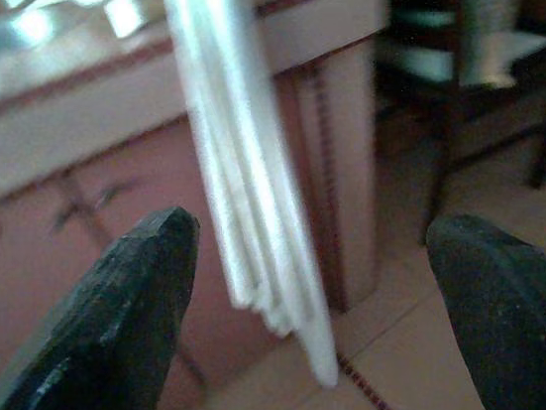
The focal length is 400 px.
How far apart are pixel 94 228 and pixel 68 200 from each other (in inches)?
2.14

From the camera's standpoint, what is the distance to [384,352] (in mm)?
868

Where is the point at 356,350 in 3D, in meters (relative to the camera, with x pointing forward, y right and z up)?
(0.882, 0.186, -0.326)

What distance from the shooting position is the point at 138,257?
0.072 m

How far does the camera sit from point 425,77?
797 millimetres

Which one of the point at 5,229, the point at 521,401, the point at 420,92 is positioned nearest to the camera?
the point at 521,401

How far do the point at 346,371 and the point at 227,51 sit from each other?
0.743 meters

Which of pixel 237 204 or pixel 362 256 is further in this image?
pixel 362 256

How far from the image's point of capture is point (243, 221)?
519 millimetres

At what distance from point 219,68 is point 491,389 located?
0.379 metres

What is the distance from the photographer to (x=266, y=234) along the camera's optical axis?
52.9 centimetres

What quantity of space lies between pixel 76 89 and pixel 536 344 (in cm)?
40.4

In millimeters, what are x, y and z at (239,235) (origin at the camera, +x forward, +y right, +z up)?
(533, -45, -41)

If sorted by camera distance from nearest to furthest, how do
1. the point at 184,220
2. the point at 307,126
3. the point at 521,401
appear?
the point at 521,401, the point at 184,220, the point at 307,126

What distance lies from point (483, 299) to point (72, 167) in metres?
0.429

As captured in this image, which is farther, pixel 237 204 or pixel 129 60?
pixel 237 204

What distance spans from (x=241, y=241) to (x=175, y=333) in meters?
0.460

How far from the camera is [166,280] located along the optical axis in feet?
0.249

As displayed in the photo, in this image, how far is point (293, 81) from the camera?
54.0 centimetres

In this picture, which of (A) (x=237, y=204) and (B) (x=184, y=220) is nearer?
(B) (x=184, y=220)

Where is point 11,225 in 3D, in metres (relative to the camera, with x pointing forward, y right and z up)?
(0.457, -0.295, -0.023)

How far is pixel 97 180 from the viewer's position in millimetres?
476

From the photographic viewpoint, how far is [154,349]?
0.070 meters
